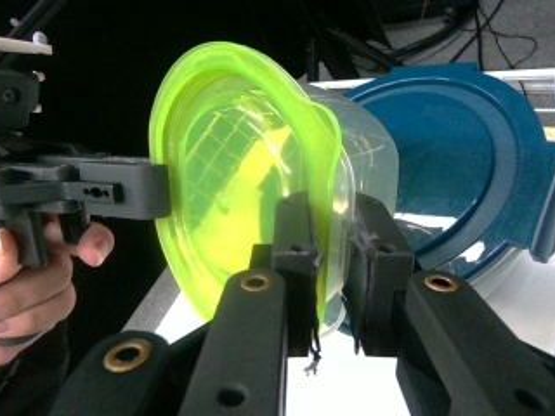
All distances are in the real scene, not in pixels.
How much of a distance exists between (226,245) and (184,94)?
0.063m

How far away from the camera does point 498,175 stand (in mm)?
164

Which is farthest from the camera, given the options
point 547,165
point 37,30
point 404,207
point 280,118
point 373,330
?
point 37,30

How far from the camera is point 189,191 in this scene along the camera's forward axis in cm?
16.8

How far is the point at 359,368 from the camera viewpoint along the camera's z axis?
41.1cm

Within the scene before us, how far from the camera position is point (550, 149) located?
15.7 cm

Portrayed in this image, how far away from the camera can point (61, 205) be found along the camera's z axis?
0.167 m

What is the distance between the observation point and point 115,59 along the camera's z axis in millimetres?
1077

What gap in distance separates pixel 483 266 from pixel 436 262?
1.8cm

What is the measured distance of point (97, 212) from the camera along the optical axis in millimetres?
167

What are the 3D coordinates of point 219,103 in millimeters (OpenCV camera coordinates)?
(-21, -38, 137)

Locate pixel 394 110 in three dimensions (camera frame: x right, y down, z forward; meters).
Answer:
(0.070, -0.059, 0.223)

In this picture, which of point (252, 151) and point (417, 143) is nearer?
point (252, 151)

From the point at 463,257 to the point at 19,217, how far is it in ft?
0.640

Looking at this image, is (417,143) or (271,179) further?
(417,143)

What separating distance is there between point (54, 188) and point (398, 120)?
0.180 metres

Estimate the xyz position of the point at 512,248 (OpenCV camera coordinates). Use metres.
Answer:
(0.095, 0.016, 0.149)

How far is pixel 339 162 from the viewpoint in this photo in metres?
0.098

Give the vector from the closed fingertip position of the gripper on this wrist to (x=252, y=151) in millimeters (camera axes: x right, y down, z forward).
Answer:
(-21, -26, 20)

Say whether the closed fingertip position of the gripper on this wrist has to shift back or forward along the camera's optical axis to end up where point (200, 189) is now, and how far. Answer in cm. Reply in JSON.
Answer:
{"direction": "forward", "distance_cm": 5.1}

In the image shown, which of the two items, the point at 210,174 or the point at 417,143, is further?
the point at 417,143

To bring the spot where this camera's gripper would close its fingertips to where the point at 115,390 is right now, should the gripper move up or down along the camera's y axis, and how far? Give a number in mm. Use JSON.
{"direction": "down", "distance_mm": 17}

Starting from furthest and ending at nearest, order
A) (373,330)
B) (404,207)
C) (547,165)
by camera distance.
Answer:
(404,207)
(547,165)
(373,330)

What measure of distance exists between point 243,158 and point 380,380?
347 mm

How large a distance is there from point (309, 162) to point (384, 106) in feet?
0.488

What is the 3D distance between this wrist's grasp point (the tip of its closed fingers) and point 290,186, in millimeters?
18

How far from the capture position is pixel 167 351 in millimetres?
57
